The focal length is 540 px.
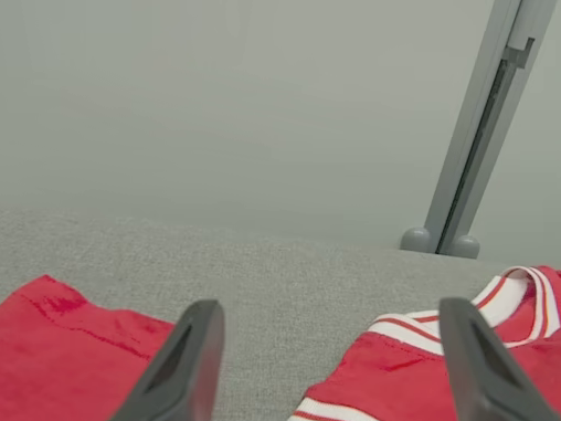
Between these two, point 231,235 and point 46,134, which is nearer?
point 231,235

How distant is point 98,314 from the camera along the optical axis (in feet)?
0.788

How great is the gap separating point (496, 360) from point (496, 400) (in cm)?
1.0

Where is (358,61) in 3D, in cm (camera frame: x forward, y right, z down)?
(63.1, 9.0, -16.8)

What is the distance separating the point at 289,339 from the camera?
0.271m

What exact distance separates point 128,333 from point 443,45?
52.4cm

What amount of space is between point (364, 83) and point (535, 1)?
208 mm

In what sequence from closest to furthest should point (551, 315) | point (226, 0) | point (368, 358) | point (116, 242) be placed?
point (368, 358) < point (551, 315) < point (116, 242) < point (226, 0)

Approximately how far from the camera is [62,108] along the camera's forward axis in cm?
66.0

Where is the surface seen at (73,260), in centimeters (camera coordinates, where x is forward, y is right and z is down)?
(32.7, -11.9, 3.0)

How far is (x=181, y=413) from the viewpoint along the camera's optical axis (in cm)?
7.8

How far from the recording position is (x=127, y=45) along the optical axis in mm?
631

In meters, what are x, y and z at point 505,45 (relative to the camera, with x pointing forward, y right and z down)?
(0.624, 0.260, -0.191)

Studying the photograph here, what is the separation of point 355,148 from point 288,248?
12.72 inches

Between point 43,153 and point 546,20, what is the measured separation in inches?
23.72

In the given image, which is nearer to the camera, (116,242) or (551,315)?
(551,315)

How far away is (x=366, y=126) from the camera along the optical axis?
0.662m

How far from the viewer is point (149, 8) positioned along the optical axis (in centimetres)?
61.4

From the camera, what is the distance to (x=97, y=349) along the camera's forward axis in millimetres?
220

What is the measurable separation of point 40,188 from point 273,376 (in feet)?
1.810

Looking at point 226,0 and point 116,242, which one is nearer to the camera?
point 116,242

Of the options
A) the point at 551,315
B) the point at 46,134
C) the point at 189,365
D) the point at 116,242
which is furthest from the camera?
the point at 46,134

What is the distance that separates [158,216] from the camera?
2.348 feet
